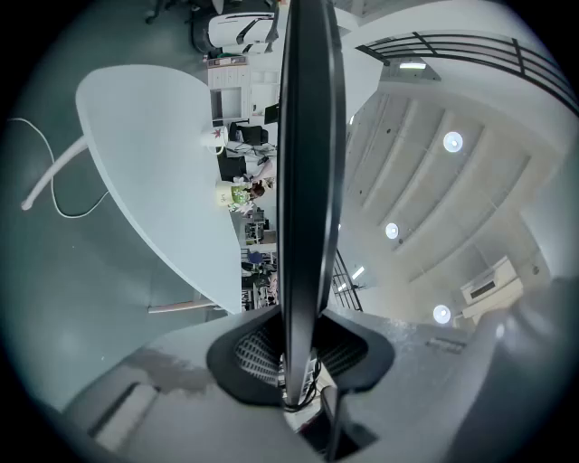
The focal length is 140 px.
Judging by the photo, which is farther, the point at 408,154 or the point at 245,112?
the point at 408,154

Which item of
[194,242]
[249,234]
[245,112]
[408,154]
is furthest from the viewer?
[249,234]

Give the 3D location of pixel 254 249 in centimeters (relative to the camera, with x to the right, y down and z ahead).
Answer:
(-121.5, 44.6, 419.4)

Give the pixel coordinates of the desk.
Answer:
(155, 181)

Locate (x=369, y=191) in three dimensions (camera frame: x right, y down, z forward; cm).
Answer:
(336.3, -193.9, 541.8)

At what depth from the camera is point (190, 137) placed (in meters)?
0.29

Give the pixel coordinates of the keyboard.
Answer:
[308, 172]

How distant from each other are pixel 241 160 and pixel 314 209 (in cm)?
188.8

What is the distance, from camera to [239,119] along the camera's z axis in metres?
1.99

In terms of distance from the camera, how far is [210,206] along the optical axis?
1.630 ft

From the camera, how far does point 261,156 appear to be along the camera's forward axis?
157.6cm

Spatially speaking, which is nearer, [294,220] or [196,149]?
[294,220]

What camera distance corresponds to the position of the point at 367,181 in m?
5.42

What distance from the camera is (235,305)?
2.449 feet

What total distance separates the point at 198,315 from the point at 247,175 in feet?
6.39

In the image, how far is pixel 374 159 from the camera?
189.17 inches

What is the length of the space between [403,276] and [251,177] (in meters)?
5.61

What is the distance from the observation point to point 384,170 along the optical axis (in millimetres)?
4483

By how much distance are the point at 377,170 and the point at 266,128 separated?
4.71 metres
